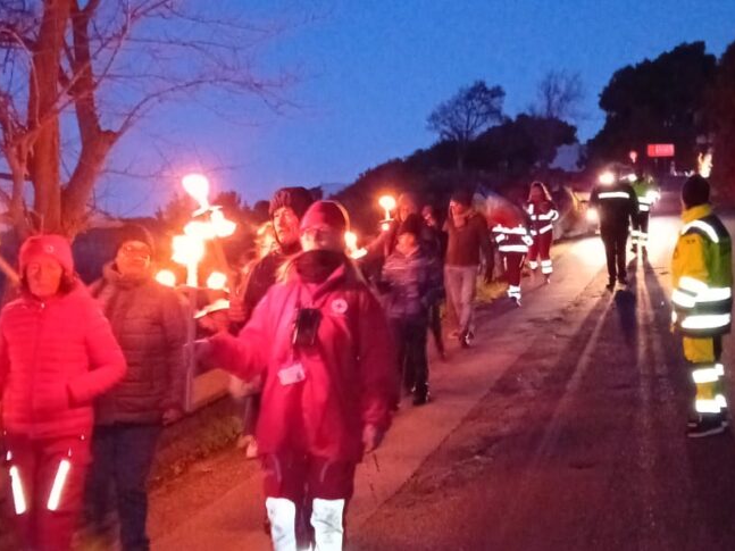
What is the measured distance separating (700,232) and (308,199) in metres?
3.59

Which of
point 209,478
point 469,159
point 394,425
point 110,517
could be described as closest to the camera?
point 110,517

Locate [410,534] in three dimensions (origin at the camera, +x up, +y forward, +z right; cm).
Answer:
(-149, 744, 25)

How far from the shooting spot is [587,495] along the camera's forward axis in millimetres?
7975

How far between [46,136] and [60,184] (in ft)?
1.31

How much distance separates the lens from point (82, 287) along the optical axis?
6.10 meters

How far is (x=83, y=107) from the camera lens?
9.26 m

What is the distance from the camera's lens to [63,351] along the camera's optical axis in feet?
19.3

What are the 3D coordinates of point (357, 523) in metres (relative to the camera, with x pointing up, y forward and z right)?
(-1.49, 7.76, -0.06)

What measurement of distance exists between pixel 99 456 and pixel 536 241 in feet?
54.0

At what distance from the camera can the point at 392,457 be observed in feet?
31.2

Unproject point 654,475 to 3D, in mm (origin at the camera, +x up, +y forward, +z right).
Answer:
(-1311, 8384, 1883)

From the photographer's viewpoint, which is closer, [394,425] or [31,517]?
[31,517]

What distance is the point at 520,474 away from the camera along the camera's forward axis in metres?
8.68

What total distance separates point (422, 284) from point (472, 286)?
3.60 meters

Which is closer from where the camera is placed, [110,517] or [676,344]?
[110,517]

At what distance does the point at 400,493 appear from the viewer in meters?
8.43

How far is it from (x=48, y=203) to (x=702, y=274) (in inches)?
184

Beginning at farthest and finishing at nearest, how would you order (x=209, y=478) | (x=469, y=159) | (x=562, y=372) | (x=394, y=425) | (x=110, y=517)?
1. (x=469, y=159)
2. (x=562, y=372)
3. (x=394, y=425)
4. (x=209, y=478)
5. (x=110, y=517)

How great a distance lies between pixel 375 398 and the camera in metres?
5.26

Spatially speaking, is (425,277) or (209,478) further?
(425,277)

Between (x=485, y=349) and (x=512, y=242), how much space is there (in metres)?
4.50

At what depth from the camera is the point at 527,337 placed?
50.8 feet
